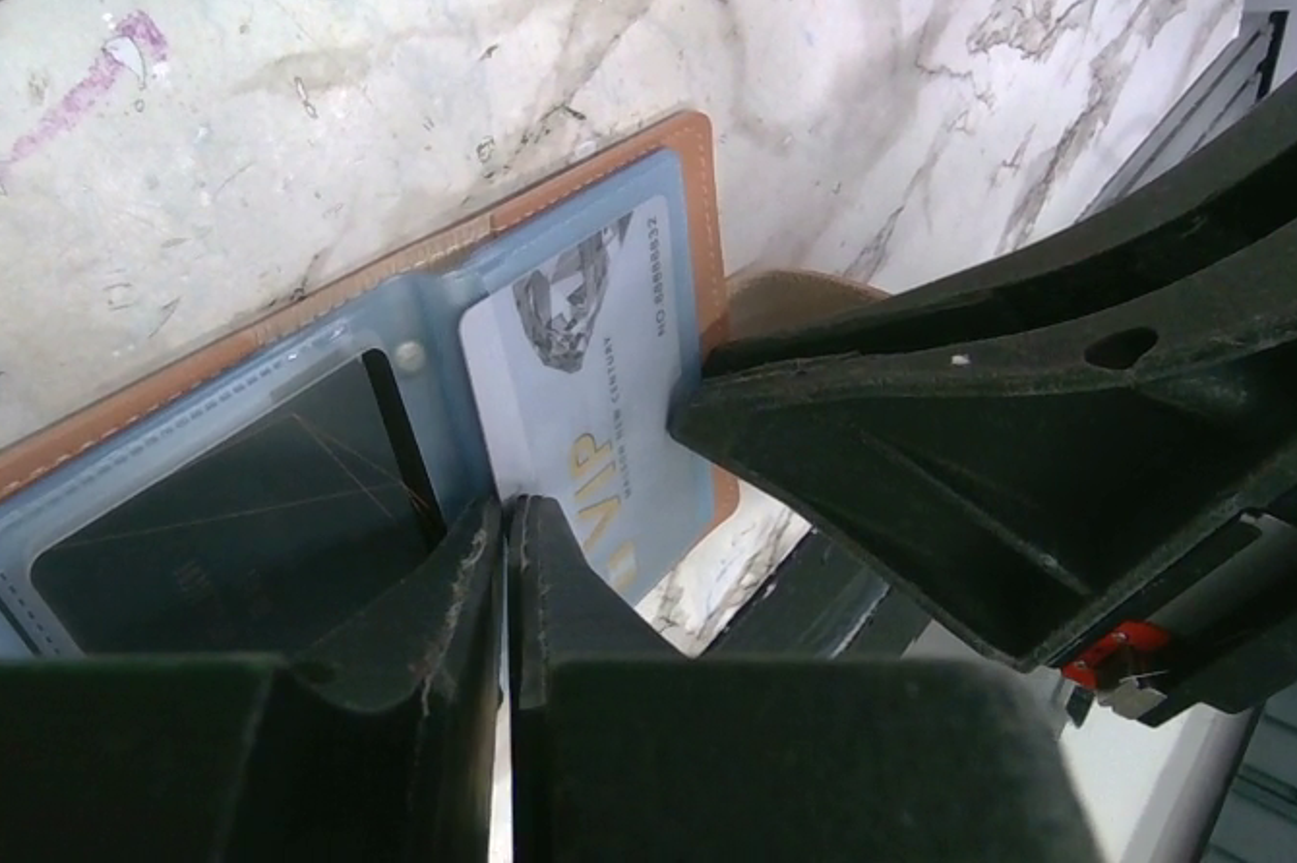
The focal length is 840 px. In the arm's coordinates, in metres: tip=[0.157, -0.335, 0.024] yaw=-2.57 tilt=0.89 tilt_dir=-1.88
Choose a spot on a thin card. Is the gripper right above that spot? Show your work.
Thin card: at (573, 339)
Spot straight below the gripper: (474, 493)
Error right in the image ≈ 0.014 m
Error up in the image ≈ 0.030 m
Image right, in the arm's axes = (cos(yaw), sin(yaw)) = (cos(-2.57), sin(-2.57)) = (-0.841, -0.541)
Image up, in the arm's axes = (-sin(yaw), cos(yaw)) = (0.541, -0.841)
Move = error right × image right + error up × image up = 0.014 × (-0.841, -0.541) + 0.030 × (0.541, -0.841) = (0.004, -0.033) m
New position = tip + move = (0.157, -0.335) + (0.004, -0.033) = (0.161, -0.368) m
Length of the move = √(0.004² + (-0.033)²) = 0.033 m
Lined up (within 0.02 m)? 0.033 ≥ 0.02, so no
